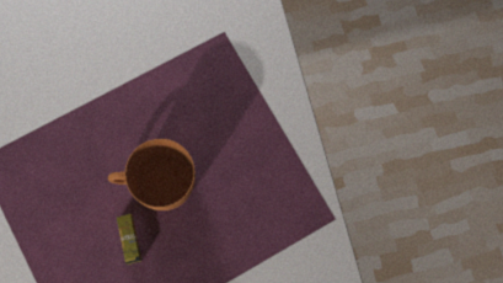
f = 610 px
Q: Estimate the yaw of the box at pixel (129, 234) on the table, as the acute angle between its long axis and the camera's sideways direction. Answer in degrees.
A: 76 degrees
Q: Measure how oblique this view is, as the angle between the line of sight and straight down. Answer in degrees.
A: 12 degrees
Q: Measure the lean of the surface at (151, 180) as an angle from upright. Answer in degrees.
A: 90 degrees
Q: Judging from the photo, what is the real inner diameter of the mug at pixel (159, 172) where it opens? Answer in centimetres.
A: 9 cm
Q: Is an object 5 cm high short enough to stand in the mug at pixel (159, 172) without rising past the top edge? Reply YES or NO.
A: YES
